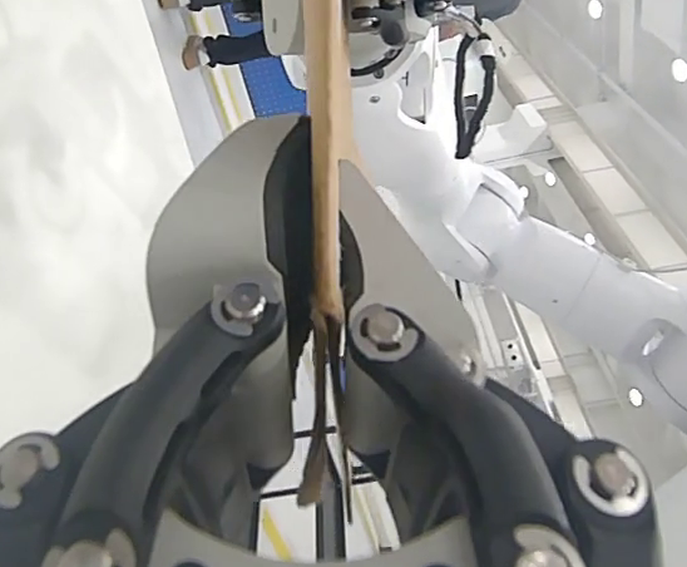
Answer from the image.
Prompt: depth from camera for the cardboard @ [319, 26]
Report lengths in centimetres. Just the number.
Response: 10

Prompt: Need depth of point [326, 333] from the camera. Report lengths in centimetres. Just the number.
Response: 11

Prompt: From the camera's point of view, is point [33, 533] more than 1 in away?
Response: Yes

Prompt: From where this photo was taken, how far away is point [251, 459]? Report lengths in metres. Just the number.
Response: 0.10

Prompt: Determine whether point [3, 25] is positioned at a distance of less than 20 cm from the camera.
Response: No

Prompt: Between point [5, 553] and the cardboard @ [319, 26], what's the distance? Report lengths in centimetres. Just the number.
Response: 9

